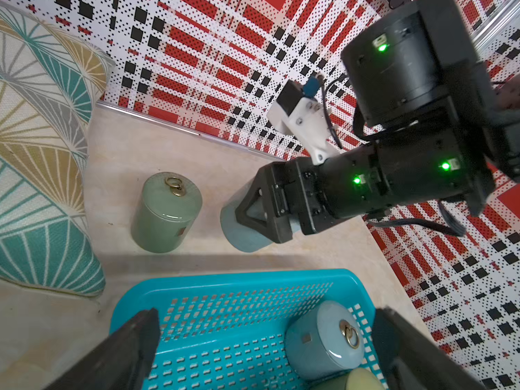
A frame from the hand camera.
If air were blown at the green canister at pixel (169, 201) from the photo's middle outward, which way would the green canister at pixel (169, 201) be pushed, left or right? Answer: left
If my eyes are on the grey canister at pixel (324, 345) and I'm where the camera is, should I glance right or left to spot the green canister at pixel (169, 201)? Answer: left
